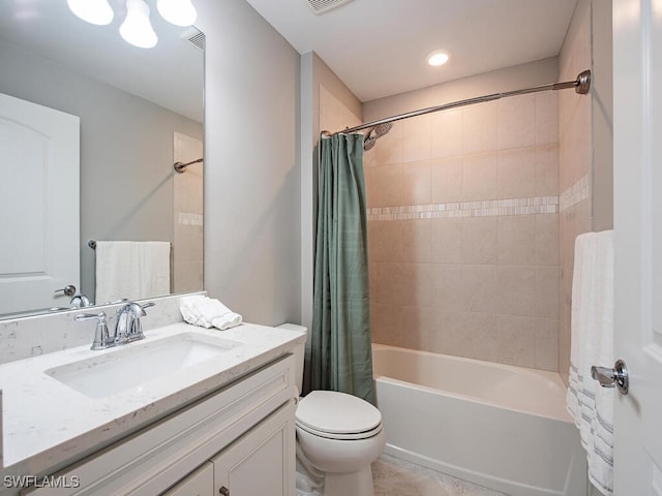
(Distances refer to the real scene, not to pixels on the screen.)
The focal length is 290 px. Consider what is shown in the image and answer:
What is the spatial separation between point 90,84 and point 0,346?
834 millimetres

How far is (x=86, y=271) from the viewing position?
0.95 metres

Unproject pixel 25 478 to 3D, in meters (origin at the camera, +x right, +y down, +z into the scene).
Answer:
(-0.44, 0.33, 0.42)

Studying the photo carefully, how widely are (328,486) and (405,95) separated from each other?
2658 millimetres

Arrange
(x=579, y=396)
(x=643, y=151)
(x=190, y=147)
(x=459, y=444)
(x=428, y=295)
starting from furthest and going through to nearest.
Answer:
(x=428, y=295) → (x=459, y=444) → (x=190, y=147) → (x=579, y=396) → (x=643, y=151)

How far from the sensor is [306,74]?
193cm

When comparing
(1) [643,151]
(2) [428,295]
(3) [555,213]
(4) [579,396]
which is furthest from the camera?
(2) [428,295]

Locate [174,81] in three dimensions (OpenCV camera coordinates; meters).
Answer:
(-0.66, -0.70, 1.23)

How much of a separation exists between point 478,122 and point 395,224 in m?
0.96

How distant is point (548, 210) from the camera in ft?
6.39

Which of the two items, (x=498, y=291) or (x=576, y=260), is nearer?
(x=576, y=260)

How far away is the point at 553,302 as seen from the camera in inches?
76.2

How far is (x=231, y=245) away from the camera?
1447mm

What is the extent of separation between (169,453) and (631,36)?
1.27 metres

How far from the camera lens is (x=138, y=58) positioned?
3.69 feet

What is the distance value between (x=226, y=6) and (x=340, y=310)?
1.68 meters

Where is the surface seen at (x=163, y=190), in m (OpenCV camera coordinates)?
(-0.67, -0.23, 1.18)

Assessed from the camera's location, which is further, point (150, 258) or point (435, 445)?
point (435, 445)

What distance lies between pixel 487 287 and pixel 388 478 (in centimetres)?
137

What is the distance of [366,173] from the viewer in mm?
2617

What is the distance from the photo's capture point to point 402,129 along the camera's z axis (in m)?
2.43

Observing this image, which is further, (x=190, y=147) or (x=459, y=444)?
(x=459, y=444)

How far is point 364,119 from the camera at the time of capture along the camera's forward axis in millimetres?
2623
